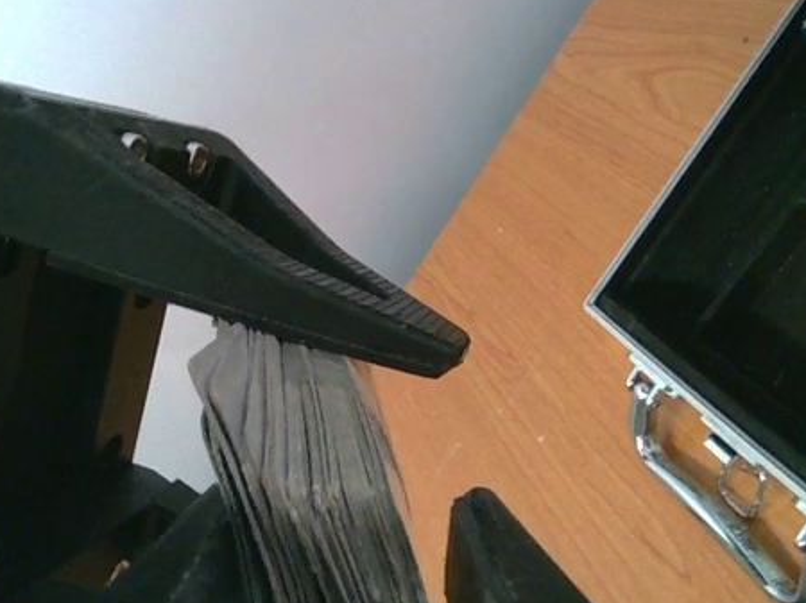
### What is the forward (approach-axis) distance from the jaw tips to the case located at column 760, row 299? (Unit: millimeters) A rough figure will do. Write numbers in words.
one hundred eighty-seven millimetres

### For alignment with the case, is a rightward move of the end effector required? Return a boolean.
true

